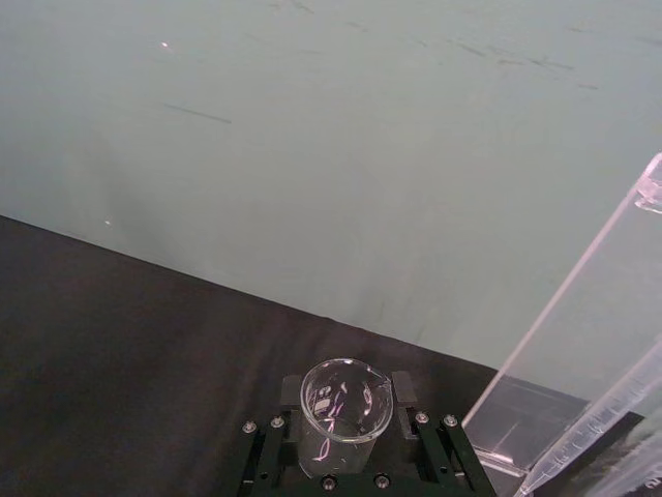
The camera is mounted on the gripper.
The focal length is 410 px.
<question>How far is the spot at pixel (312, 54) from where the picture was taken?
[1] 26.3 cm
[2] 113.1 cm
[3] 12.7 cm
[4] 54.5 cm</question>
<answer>[4] 54.5 cm</answer>
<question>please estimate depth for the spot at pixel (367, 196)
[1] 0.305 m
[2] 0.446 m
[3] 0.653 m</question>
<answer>[3] 0.653 m</answer>
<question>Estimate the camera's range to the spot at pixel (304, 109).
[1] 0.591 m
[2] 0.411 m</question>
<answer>[1] 0.591 m</answer>
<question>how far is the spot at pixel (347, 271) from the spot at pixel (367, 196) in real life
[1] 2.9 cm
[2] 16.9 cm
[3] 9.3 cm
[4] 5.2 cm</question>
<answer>[2] 16.9 cm</answer>
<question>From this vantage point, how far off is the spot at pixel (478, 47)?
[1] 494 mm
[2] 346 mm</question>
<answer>[1] 494 mm</answer>
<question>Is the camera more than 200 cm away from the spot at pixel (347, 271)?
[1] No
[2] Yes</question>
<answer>[1] No</answer>
